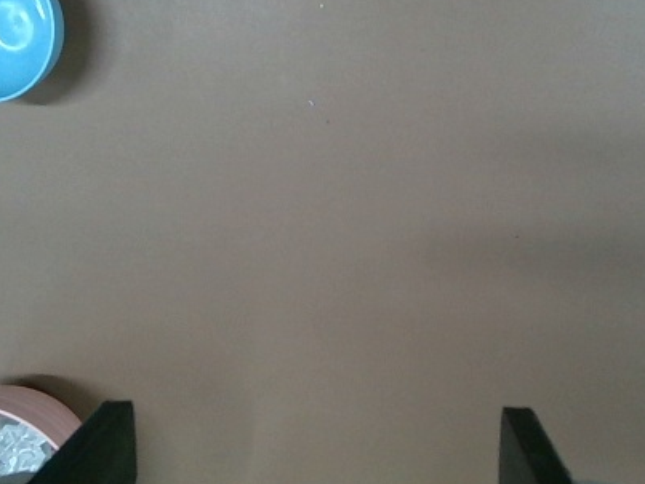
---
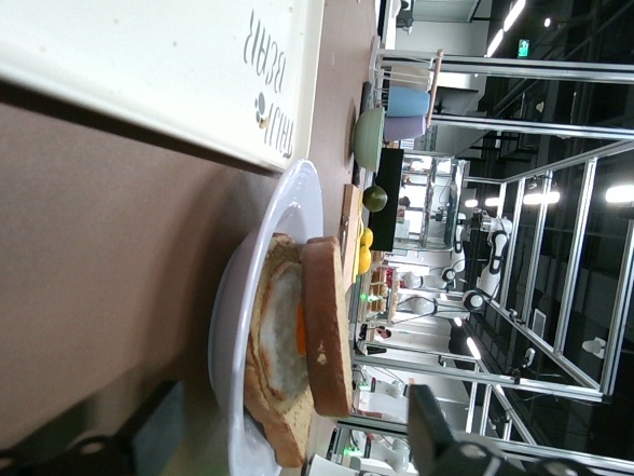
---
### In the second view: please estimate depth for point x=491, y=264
Roughly 239.5 cm

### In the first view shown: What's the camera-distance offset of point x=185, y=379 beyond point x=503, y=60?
Roughly 12.3 cm

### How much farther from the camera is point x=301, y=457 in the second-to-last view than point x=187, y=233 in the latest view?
48.0 cm

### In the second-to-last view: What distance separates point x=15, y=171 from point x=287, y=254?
Roughly 27.6 cm

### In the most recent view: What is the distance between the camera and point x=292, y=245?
Roughly 30.2 cm

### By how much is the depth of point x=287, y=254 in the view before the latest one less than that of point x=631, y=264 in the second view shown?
116.8 cm

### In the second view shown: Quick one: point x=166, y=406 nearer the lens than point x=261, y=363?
Yes

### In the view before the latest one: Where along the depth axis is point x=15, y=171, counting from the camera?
Roughly 61.3 cm

